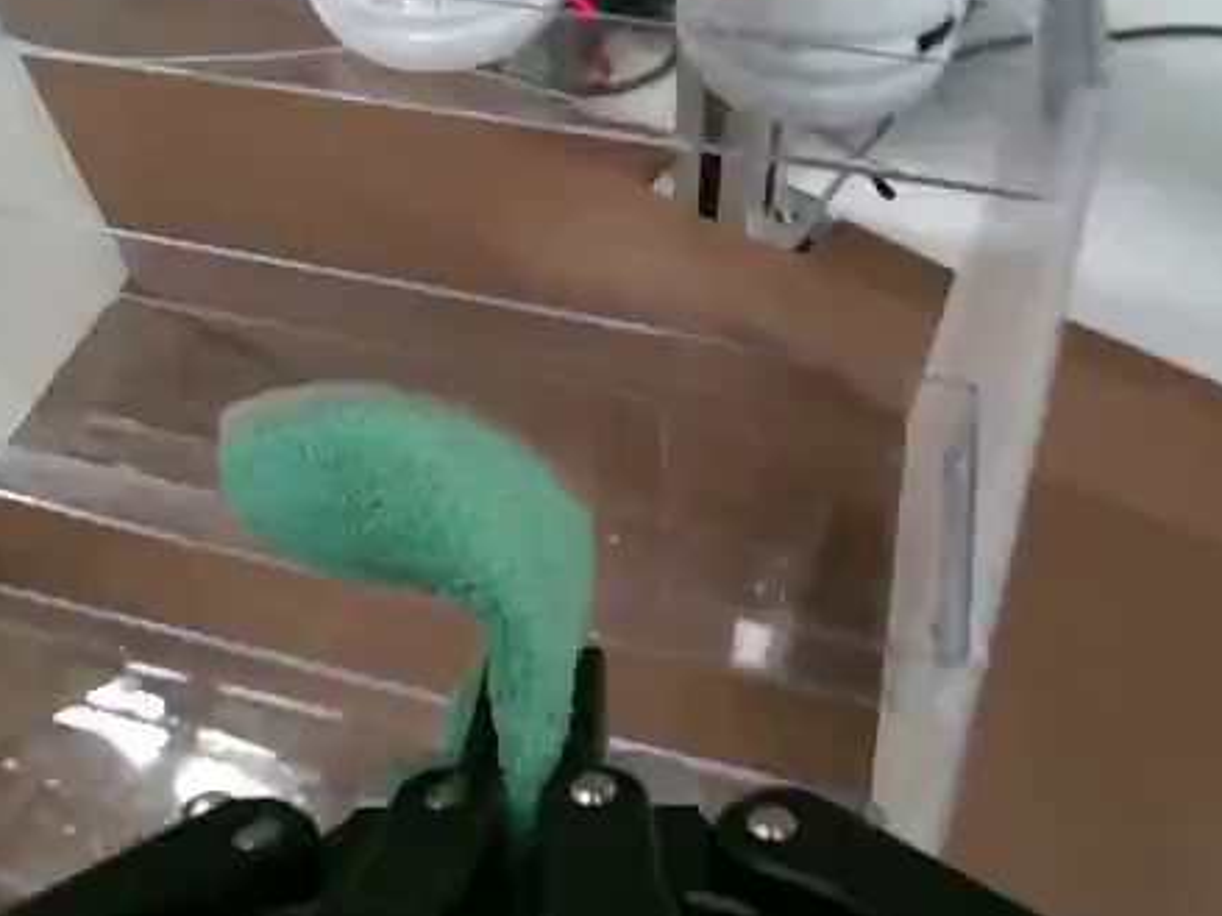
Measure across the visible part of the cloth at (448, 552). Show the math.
True span ≈ 5.6 cm
Endpoints: (296, 388), (572, 687)
Span in the image = √((572 - 296)² + (687 - 388)²) = 407 px
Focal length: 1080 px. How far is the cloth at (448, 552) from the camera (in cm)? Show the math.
Depth = focal length · true span / span in the image = 1080 · 5.6 / 407 = 14.9 cm
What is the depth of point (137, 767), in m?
0.334
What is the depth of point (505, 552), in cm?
13.9
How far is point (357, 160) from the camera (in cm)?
51.6
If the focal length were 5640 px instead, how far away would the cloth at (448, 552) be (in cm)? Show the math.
Depth = focal length · true span / span in the image = 5640 · 5.6 / 407 = 77.6 cm
